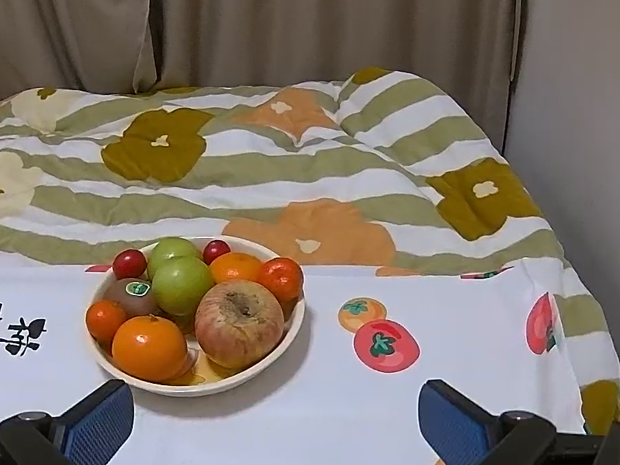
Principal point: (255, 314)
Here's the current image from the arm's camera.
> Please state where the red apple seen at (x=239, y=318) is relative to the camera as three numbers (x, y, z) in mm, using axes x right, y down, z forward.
(-24, 41, 396)
